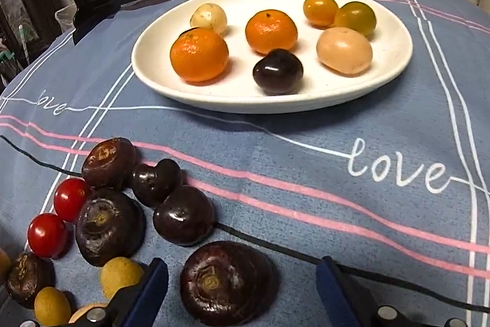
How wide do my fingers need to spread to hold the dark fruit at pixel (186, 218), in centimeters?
Somewhere near 3.1 centimeters.
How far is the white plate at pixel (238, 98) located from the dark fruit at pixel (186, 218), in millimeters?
Looks like 70 millimeters.
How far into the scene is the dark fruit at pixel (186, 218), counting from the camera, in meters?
Maybe 0.129 meters.
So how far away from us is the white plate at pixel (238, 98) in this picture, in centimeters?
It's roughly 13.8 centimeters from the lens.
